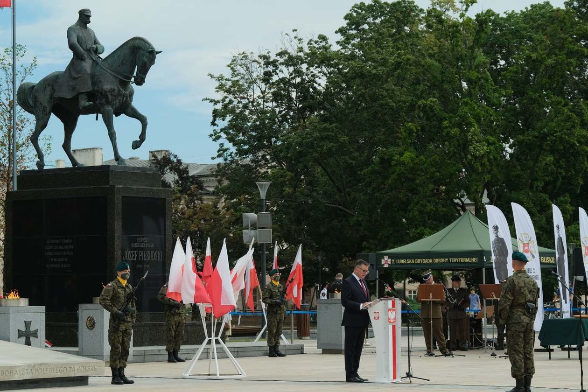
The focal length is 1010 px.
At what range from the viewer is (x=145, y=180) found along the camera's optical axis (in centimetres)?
2202

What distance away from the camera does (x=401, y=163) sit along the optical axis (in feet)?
142

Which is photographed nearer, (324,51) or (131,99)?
(131,99)

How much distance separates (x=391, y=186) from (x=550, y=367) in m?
25.6

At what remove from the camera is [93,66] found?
22453 millimetres

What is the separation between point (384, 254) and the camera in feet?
83.0

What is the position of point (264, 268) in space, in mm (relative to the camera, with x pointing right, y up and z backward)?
(-858, -2120, -29797)

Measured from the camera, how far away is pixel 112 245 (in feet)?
68.9

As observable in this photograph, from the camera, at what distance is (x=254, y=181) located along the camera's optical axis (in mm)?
50094

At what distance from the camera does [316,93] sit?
48594mm

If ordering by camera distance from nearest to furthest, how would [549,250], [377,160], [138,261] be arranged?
[138,261] → [549,250] → [377,160]

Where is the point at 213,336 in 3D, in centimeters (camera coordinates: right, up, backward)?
(-128, -223, -1605)

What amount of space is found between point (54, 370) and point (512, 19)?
124 ft

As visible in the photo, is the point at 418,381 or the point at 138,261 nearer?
the point at 418,381

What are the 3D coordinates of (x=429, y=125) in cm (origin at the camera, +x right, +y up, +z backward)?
(582, 303, -4366)

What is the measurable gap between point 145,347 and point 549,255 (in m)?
10.2

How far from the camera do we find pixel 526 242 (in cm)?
2227

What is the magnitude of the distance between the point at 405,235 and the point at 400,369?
28.8 m

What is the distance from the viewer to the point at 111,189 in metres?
21.3

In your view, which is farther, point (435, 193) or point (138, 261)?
point (435, 193)

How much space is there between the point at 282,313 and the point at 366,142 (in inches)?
1058

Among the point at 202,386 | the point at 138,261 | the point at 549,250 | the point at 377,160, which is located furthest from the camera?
the point at 377,160

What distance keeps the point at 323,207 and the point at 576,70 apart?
1350 cm
